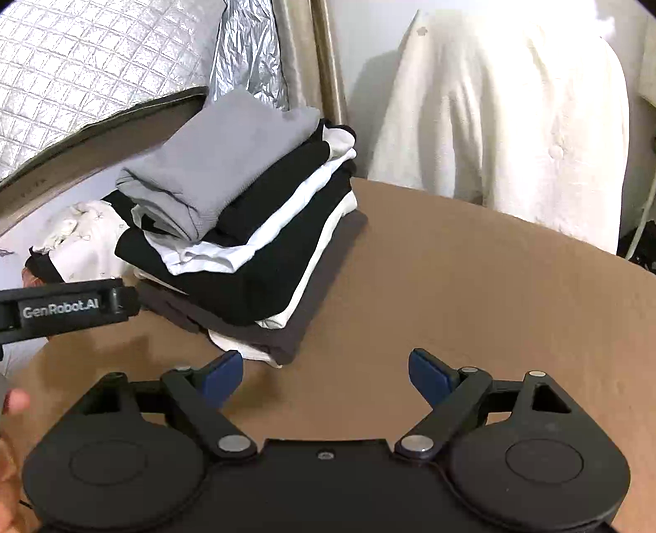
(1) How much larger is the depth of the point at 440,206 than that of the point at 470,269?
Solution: 180 mm
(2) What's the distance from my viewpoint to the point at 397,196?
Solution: 722 mm
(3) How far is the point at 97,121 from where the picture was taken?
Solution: 519 mm
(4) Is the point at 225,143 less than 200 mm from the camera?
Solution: No
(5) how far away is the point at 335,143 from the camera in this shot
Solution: 433 mm
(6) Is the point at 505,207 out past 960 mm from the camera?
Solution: No
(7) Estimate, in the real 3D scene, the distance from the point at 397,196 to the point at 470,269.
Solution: 296 mm
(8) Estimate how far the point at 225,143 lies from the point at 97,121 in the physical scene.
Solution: 498 mm
